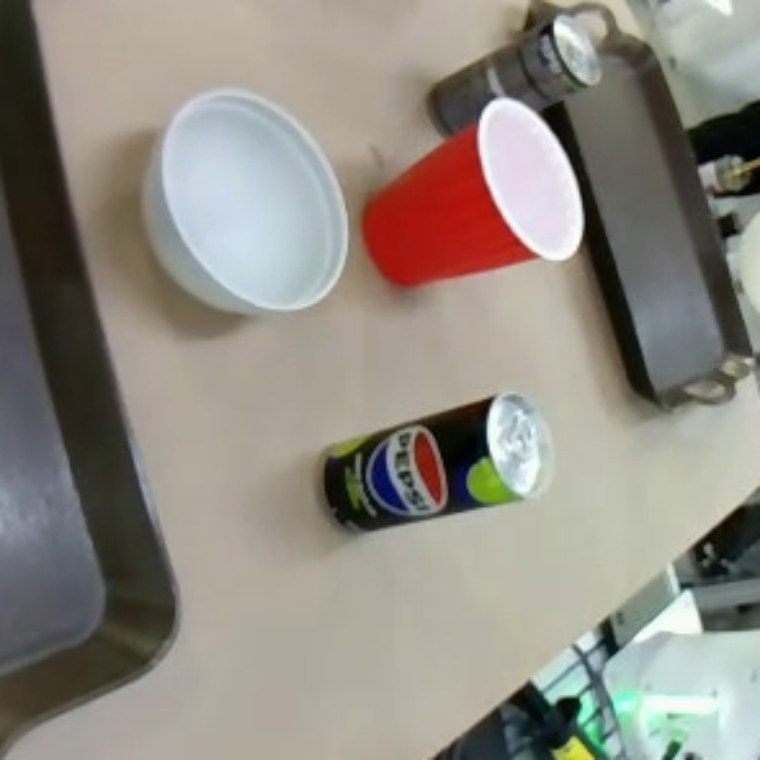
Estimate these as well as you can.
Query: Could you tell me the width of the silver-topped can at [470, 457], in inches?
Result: 1.9 inches
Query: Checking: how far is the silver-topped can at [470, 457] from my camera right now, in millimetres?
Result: 431 millimetres
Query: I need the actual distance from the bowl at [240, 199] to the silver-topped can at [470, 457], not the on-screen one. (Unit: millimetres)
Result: 188 millimetres
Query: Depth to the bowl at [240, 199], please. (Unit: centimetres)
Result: 47.6 centimetres
